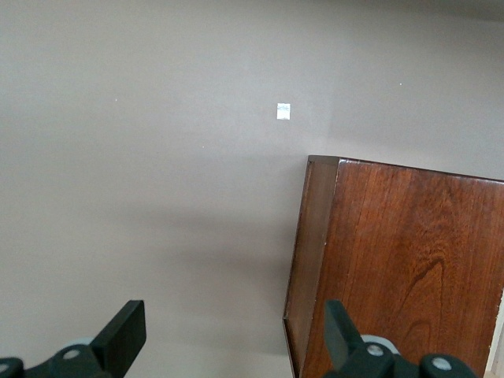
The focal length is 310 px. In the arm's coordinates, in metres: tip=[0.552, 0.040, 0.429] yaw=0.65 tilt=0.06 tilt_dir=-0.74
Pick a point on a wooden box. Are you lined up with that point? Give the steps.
Wooden box: pixel (402, 243)
Going straight down, the gripper lands at: (246, 190)
Offset right in the picture ≈ 0.206 m
Offset up in the picture ≈ -0.043 m
Picture right, in the arm's axes = (cos(yaw), sin(yaw)) = (cos(0.65), sin(0.65)) = (0.796, 0.605)
Picture up, in the arm's axes = (-sin(yaw), cos(yaw)) = (-0.605, 0.796)
Move = offset right × picture right + offset up × picture up = 0.206 × (0.796, 0.605) + (-0.043) × (-0.605, 0.796) = (0.190, 0.090) m
Target = tip + move = (0.552, 0.040) + (0.190, 0.090) = (0.742, 0.130) m
Length of the move = √(0.190² + 0.090²) = 0.210 m
Lined up (within 0.02 m)? 0.210 ≥ 0.02, so no
